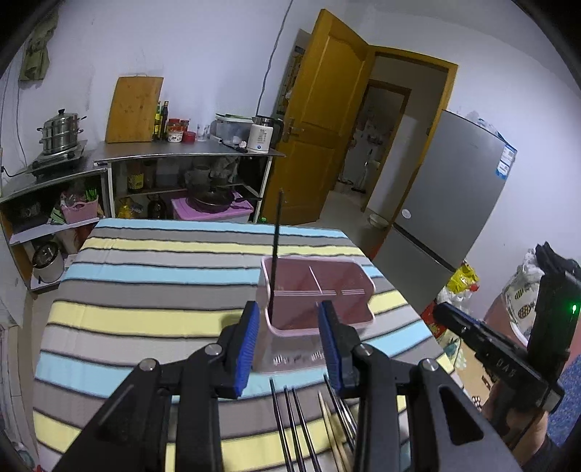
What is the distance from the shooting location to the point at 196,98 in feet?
3.824

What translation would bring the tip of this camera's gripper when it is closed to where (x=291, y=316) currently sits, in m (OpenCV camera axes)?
(0.005, 0.050, 0.145)

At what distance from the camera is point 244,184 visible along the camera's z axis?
1.657 m

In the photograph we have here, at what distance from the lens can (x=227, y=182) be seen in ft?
5.232

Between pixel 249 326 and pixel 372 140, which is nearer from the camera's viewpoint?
pixel 249 326

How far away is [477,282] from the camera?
1.131 metres

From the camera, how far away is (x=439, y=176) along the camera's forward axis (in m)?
0.943

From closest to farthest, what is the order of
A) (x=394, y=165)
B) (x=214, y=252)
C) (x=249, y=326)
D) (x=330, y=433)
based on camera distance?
(x=249, y=326) < (x=330, y=433) < (x=214, y=252) < (x=394, y=165)

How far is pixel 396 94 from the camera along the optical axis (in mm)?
2406

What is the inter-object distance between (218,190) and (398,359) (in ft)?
4.553

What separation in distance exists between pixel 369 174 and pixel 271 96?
2.733m

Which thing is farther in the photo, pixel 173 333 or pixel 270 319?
pixel 173 333

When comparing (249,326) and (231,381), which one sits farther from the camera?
(249,326)

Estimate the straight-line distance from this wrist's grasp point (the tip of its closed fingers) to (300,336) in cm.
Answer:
12.1

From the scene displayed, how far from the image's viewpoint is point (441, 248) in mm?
1019

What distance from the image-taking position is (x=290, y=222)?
6.970 ft

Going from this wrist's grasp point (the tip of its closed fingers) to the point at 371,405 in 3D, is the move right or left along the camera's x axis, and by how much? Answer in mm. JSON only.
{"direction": "right", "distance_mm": 25}

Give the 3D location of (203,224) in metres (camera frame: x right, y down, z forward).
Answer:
(-0.220, -0.064, 0.554)

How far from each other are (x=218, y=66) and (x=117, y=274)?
1.524 metres

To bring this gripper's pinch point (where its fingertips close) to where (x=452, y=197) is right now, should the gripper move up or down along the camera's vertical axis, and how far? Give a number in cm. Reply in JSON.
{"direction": "up", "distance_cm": 30.9}

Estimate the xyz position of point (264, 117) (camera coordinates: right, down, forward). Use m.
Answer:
(-0.140, -0.813, 1.202)

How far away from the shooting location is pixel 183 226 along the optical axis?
52.4 cm

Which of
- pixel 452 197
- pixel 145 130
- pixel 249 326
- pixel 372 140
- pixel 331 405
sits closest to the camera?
pixel 249 326

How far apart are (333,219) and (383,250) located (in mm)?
1334

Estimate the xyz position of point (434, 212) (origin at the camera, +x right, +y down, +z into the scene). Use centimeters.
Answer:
(80.2, -20.2, 101.2)

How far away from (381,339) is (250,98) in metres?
1.761

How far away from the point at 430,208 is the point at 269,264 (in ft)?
3.705
